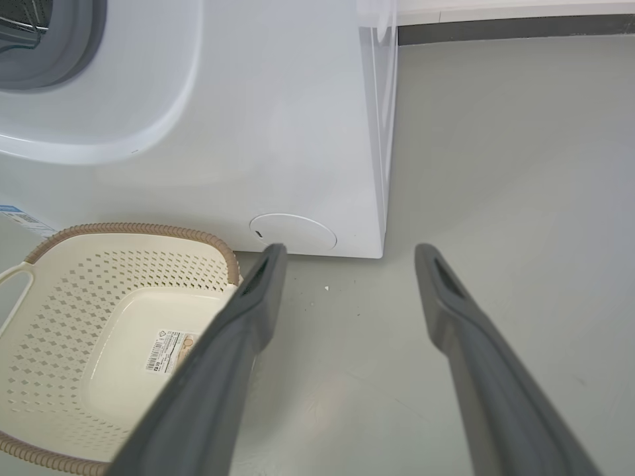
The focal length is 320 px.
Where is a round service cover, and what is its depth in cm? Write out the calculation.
Pixel: (293, 231)
Endpoints: (249, 225), (336, 242)
Size in pixels = √((336 - 249)² + (242 - 225)²) = 89 px
Actual size ≈ 11.3 cm
Depth = focal length × actual size / size in pixels = 320 × 11.3 / 89 = 40.6 cm
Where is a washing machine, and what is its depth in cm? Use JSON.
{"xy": [294, 132], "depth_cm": 26.6}
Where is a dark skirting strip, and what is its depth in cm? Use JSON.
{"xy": [552, 27], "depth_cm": 68.4}
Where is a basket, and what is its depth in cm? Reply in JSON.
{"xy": [142, 228], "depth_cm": 38.8}
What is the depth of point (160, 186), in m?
0.359
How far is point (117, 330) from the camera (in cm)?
48.5
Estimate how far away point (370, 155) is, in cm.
28.0
